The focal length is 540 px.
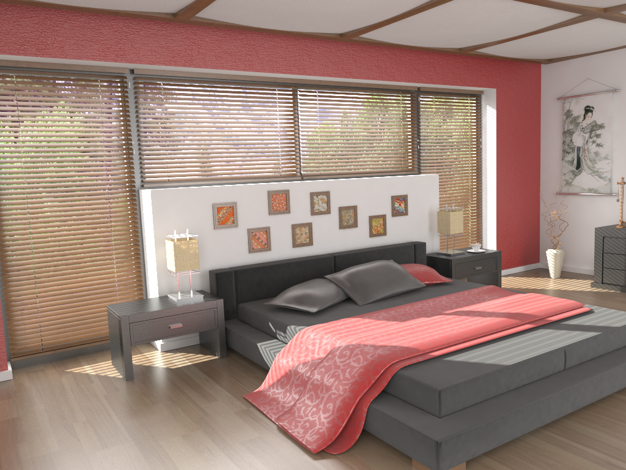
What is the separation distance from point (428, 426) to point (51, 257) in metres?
2.87

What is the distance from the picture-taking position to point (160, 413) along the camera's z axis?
298 centimetres

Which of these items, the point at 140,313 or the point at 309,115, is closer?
the point at 140,313

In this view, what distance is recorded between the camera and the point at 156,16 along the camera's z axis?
3.66 metres

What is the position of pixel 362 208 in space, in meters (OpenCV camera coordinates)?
(0.46, -0.24, 4.97)

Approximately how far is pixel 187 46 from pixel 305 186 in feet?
4.74

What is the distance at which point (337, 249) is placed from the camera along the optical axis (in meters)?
4.85

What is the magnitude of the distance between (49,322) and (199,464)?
2031 millimetres

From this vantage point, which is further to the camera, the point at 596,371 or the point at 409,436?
the point at 596,371

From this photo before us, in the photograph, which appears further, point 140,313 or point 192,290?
point 192,290

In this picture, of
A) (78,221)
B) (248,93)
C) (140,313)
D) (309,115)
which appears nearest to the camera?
(140,313)

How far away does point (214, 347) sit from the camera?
3.90 m

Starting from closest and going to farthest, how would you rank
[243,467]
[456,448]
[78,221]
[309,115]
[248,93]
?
[456,448] < [243,467] < [78,221] < [248,93] < [309,115]

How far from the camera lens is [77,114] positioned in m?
3.87

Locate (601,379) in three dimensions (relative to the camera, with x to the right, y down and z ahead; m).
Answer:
(1.49, 0.75, 2.79)

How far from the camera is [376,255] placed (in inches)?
191

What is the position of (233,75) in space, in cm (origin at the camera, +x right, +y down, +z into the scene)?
(-65, -131, 446)

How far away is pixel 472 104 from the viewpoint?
6124 mm

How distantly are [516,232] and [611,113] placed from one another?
1598 millimetres

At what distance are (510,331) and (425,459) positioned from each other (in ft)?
3.75

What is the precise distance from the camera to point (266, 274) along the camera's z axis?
168 inches

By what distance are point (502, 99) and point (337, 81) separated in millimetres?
2151

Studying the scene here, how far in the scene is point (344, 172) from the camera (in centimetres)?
516
